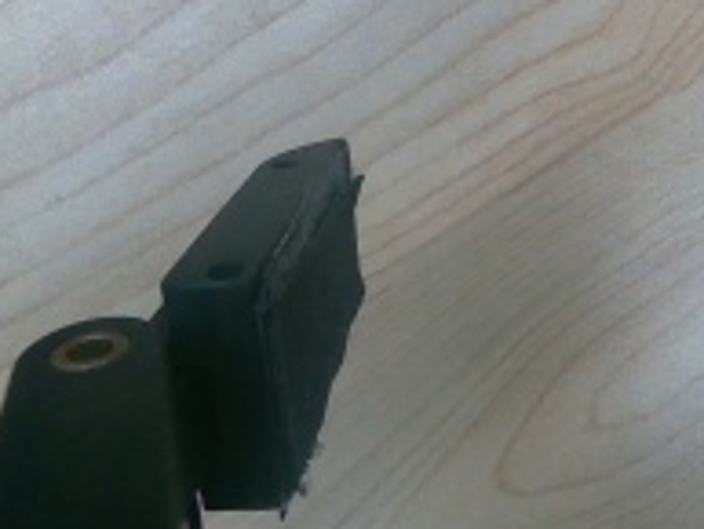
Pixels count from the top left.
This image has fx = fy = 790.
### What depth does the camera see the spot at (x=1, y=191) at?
16.8 centimetres

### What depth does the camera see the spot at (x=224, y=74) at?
16.1 centimetres

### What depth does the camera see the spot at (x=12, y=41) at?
16.7 centimetres

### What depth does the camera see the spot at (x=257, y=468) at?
8.5 centimetres

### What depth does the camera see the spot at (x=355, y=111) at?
15.7 centimetres

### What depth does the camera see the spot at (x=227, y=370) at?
8.1 centimetres

